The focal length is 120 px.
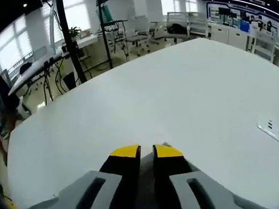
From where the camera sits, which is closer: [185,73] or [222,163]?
[222,163]

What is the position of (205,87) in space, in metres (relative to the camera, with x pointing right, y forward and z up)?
(0.167, 0.256, 0.041)

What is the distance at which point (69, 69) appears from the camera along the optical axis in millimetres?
1923

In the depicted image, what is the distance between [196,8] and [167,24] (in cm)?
497.8

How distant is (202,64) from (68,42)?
1.842ft

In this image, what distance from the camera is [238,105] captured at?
0.19m

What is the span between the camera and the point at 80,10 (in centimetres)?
250.1

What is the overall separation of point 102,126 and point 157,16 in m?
4.31

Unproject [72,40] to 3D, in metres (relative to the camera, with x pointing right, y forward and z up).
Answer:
(-1.520, 1.972, 1.406)

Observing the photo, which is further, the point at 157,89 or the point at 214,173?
the point at 157,89

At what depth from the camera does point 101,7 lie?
1.03m

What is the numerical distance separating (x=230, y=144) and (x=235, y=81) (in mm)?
219

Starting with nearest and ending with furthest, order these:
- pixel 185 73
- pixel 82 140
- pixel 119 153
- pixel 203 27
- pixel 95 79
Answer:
1. pixel 119 153
2. pixel 82 140
3. pixel 185 73
4. pixel 95 79
5. pixel 203 27

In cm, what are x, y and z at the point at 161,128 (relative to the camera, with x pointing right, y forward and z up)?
(3.9, 19.6, -4.3)

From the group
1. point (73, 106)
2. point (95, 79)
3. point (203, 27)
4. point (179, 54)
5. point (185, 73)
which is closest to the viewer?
point (73, 106)

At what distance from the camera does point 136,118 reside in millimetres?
221

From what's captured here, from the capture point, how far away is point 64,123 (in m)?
0.23

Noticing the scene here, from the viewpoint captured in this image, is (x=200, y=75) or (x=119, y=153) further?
(x=200, y=75)

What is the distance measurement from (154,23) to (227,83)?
3.37m

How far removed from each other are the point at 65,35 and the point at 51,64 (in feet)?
0.55

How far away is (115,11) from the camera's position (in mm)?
3077

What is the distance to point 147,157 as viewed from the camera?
0.525 ft

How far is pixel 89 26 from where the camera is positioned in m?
3.04
